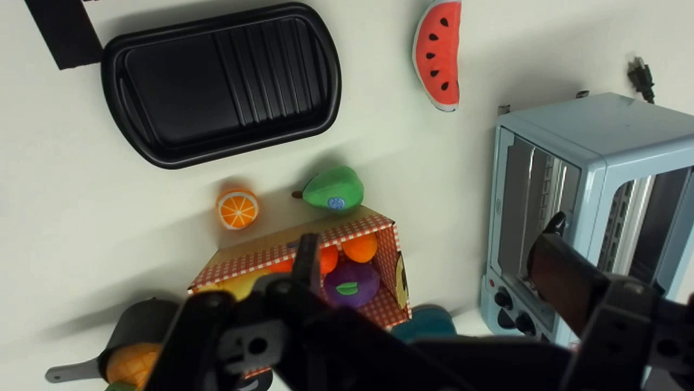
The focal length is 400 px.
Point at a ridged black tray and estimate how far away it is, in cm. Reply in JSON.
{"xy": [179, 98], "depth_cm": 46.5}
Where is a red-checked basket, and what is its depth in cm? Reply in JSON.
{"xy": [271, 246], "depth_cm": 52.9}
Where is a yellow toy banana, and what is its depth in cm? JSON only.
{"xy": [241, 285], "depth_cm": 49.0}
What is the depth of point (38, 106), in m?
0.434
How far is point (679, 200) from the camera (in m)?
0.488
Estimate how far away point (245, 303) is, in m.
0.116
